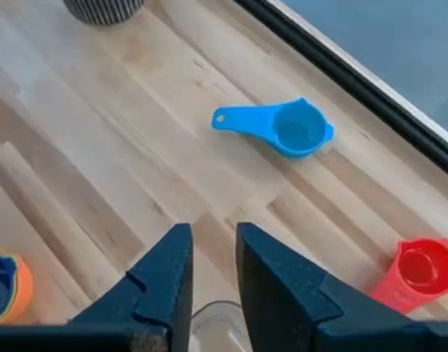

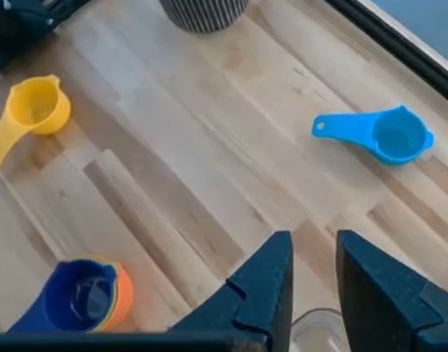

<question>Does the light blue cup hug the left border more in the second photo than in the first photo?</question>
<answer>no</answer>
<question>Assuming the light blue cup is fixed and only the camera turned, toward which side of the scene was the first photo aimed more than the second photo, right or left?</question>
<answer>right</answer>
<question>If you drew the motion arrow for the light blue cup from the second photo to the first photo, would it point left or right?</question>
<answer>left</answer>
